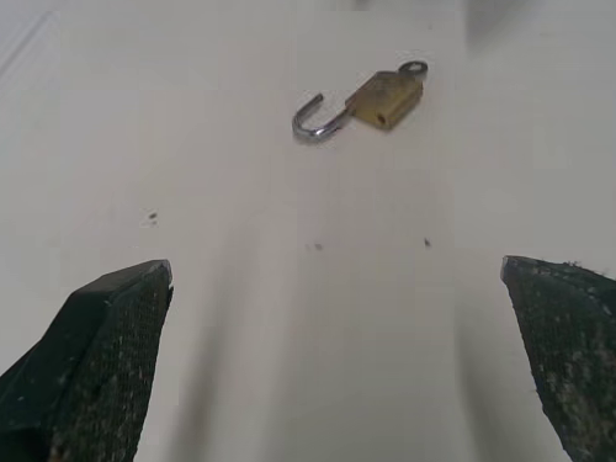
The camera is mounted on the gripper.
As for the padlock located at (377,101) and the spot at pixel (229,394), the farther away is the padlock located at (377,101).
Comparing the spot at pixel (370,155) and the spot at pixel (33,27), the more distant object is the spot at pixel (33,27).
Along the camera's viewing axis, the spot at pixel (423,174) is 176 millimetres out.
From the viewpoint of this photo, the spot at pixel (327,165) is 187 millimetres away.
Measured in 3D, the distance from the spot at pixel (327,165) to the padlock located at (377,101) is 33 millimetres.
